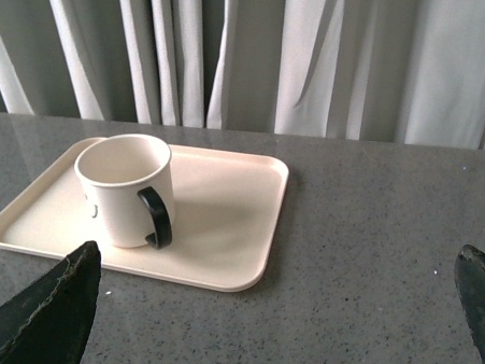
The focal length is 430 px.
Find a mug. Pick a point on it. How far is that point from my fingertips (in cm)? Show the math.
Where the fingertips would meet: at (277, 256), depth: about 10.0 cm
Mug: at (122, 170), depth: about 46.0 cm
Forward = object depth - fingertip depth = 46.0 - 10.0 = 36.0 cm
Right of the fingertips: about -13.8 cm
Down from the fingertips: about -1.1 cm
Distance = sqrt(forward^2 + right^2 + down^2) = sqrt(36.0^2 + (-13.8)^2 + (-1.1)^2) = 38.6 cm
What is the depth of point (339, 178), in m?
0.550
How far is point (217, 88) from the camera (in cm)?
62.3
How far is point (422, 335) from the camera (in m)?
0.353
